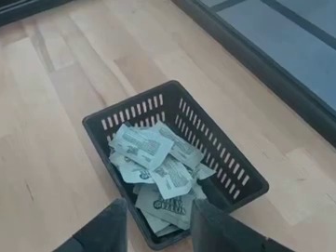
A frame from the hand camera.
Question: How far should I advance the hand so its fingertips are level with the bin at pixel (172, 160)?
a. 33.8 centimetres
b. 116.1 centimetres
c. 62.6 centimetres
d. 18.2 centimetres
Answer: d

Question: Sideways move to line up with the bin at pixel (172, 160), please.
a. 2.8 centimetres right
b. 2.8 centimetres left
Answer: a

